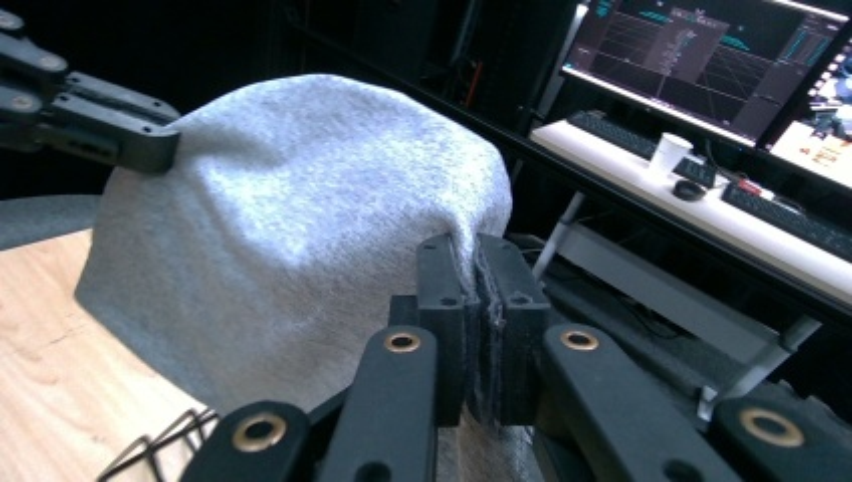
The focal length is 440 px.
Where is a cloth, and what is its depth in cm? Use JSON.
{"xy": [292, 219], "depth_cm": 17.2}
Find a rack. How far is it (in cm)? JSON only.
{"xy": [159, 442], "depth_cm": 37.8}
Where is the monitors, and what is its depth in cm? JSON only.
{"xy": [704, 61], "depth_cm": 120.0}
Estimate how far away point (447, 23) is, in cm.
182.6
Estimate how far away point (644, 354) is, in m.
1.689
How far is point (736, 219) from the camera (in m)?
0.998
